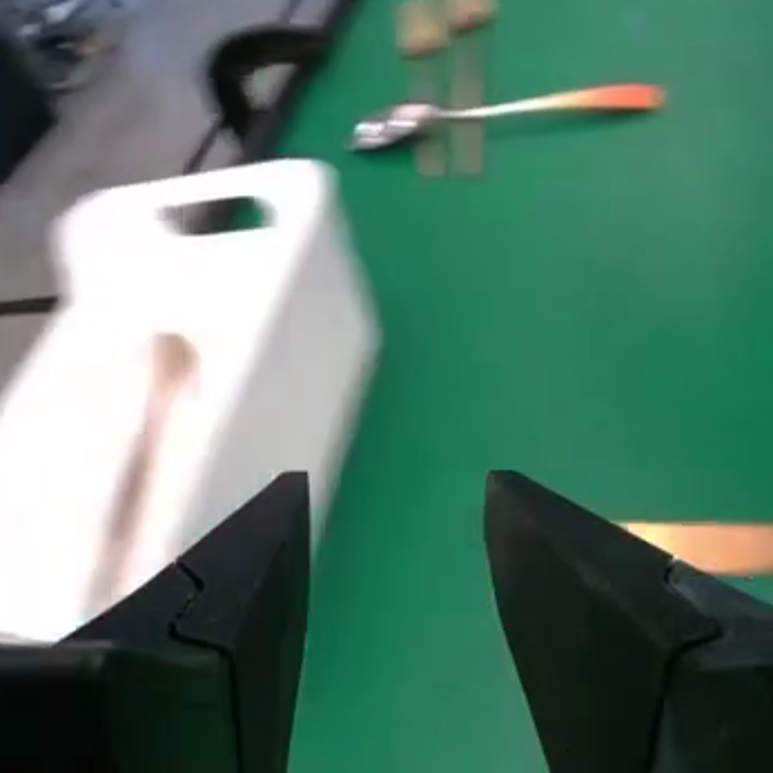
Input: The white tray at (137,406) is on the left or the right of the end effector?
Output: left
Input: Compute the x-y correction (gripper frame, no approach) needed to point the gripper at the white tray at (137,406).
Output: left 104 mm and down 73 mm
